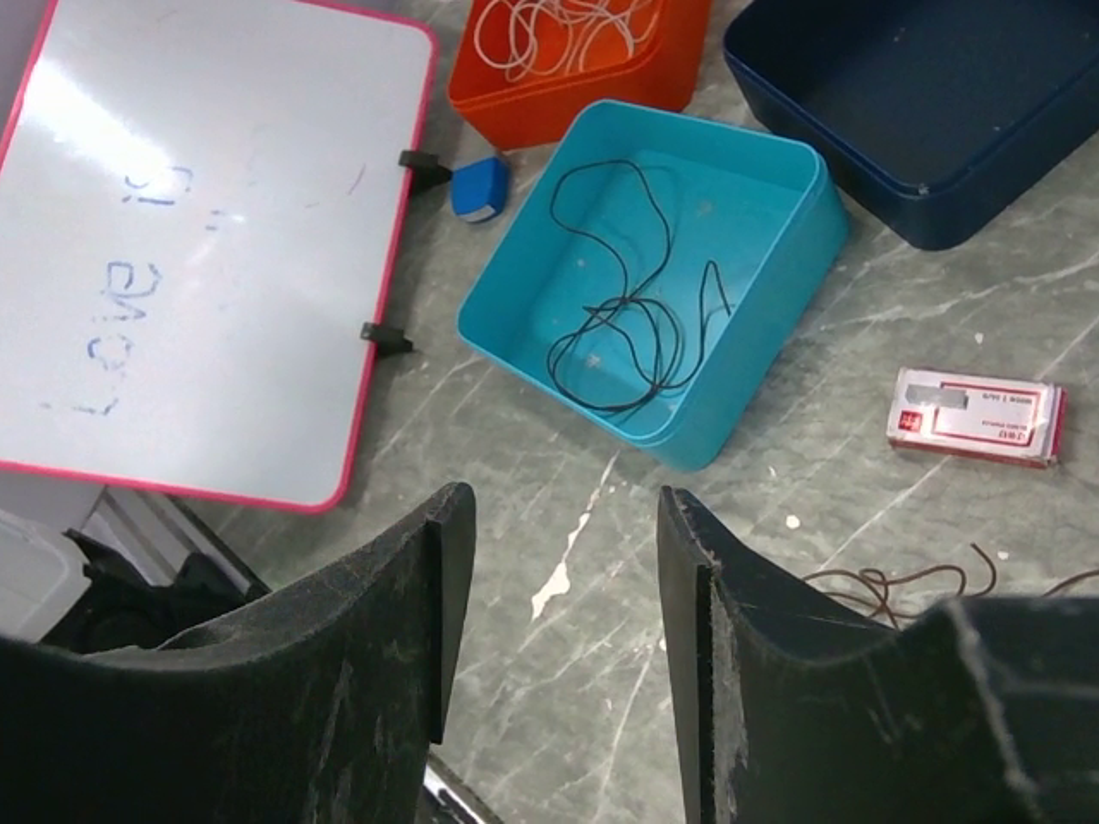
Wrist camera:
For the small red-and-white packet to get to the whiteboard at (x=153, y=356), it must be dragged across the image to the left.
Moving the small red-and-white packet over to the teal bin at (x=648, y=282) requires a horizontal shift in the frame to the left.
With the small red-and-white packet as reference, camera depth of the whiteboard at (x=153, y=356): farther.
